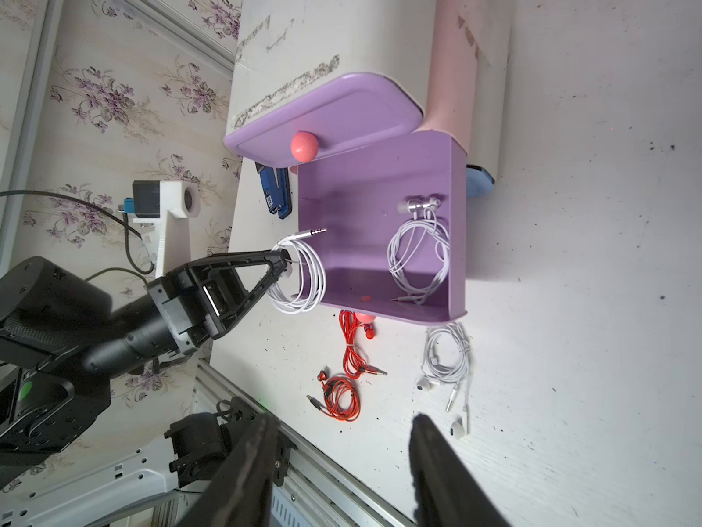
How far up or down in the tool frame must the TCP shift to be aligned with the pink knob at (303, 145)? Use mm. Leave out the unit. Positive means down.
-59
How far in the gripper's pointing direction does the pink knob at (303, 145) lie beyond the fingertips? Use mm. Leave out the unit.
192
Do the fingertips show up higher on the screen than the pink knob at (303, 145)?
no
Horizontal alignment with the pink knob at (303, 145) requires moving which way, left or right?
left
